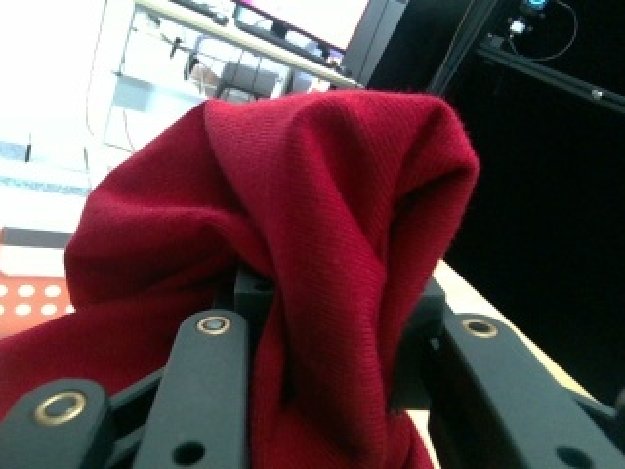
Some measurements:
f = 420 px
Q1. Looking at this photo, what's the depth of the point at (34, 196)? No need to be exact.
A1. 40 centimeters

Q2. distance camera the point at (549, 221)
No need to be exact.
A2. 137 centimeters

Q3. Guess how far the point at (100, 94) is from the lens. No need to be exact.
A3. 170 centimeters

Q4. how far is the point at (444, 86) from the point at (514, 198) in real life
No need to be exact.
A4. 48 centimeters

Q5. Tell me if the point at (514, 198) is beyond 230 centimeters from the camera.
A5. no

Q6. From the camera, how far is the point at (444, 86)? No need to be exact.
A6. 160 centimeters

